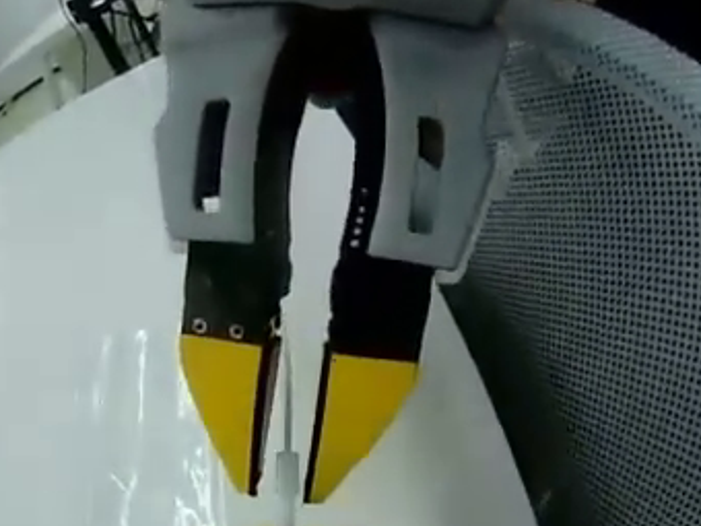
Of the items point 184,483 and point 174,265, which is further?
point 174,265

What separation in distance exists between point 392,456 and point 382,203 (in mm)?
151

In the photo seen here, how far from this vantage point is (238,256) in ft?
0.344

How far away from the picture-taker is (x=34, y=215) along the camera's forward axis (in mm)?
422

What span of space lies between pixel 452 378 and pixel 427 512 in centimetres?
7.2

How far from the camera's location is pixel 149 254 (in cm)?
32.8

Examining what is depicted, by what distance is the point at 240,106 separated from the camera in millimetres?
95

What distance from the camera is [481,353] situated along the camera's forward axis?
253 millimetres

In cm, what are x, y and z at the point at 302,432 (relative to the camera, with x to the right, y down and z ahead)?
(-2.5, 9.0, 22.0)

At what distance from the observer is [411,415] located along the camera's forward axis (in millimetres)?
217

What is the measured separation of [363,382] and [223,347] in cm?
3.7

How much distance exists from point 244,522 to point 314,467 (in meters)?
0.117

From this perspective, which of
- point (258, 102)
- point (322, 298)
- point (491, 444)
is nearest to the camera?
point (258, 102)

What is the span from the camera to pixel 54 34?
1474 millimetres

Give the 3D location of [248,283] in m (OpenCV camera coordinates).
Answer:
(-0.025, 0.005, 0.106)

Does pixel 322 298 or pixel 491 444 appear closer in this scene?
pixel 491 444

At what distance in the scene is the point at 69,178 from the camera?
0.452m

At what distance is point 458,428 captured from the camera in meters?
0.208

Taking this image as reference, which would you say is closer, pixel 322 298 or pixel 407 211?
pixel 407 211

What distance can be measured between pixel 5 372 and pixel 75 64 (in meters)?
2.223

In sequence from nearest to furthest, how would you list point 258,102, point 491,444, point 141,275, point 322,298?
point 258,102, point 491,444, point 322,298, point 141,275

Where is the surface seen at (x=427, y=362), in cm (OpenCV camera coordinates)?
(4.3, 5.3, 23.4)

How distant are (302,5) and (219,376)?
0.096 meters
